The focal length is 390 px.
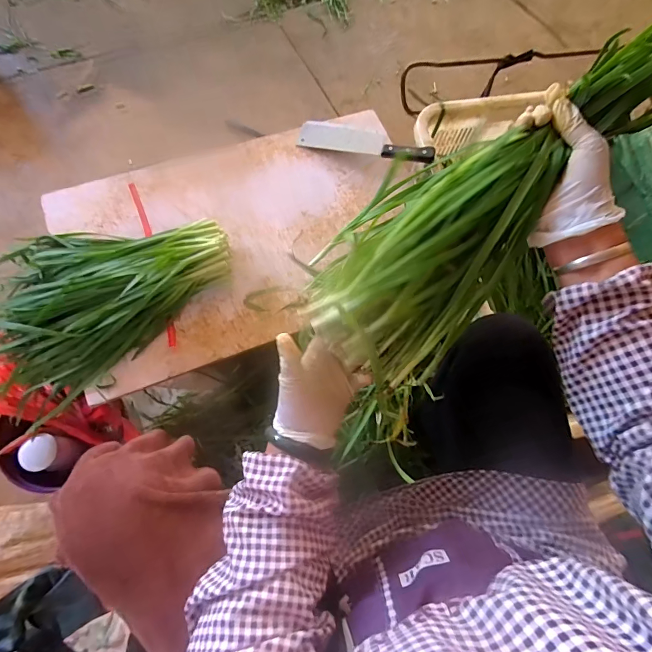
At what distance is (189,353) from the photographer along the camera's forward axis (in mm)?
639

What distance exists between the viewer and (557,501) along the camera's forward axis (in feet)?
1.467

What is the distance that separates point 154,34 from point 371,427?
1424 mm

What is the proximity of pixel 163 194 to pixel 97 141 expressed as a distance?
2.107 feet

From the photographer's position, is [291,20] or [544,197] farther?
[291,20]

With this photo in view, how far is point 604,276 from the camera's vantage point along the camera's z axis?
35.2cm

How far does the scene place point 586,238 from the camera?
1.212 ft

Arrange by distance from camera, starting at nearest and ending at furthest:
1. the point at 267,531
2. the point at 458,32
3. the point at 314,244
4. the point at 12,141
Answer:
1. the point at 267,531
2. the point at 314,244
3. the point at 12,141
4. the point at 458,32

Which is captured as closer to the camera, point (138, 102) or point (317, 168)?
point (317, 168)

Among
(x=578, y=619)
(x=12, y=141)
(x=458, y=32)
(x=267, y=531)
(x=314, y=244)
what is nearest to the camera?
(x=578, y=619)

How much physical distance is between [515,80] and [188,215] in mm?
1203

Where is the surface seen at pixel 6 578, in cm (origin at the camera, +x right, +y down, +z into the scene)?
(-63.4, 50.2, 77.2)

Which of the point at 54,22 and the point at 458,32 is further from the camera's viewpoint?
the point at 458,32

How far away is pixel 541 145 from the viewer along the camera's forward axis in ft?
1.180

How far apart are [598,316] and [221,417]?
26.76 inches

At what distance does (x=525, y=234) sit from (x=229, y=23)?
4.472 ft

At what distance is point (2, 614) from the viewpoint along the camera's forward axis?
2.412ft

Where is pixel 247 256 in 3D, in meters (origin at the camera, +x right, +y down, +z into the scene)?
(-0.141, -0.125, 0.698)

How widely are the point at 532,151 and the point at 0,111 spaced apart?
1511 millimetres

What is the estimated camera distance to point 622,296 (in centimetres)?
34.8

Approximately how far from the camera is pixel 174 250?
61.0 cm

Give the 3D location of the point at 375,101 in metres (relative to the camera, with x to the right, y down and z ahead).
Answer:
(0.161, -0.727, 1.255)

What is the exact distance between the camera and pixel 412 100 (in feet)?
4.166
